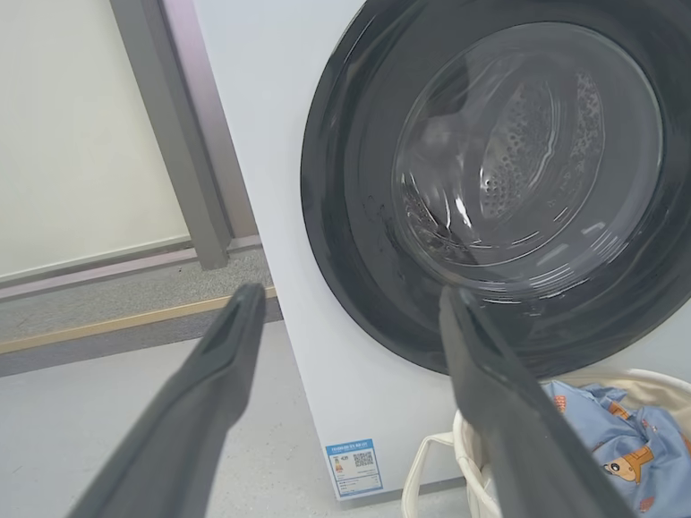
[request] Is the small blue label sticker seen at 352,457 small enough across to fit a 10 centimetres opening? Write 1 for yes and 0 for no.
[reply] 1
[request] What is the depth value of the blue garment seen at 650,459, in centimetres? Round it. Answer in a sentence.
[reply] In this image, the depth of the blue garment seen at 650,459 is roughly 43 centimetres.
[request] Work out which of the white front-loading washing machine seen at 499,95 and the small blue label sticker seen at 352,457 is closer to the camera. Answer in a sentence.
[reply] Looking at the white front-loading washing machine seen at 499,95 and the small blue label sticker seen at 352,457, what sits nearer the lens is the white front-loading washing machine.
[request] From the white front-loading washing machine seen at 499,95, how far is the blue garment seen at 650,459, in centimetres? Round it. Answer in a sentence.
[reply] In the real scene, the white front-loading washing machine seen at 499,95 and the blue garment seen at 650,459 are separated by 40 centimetres, point to point.
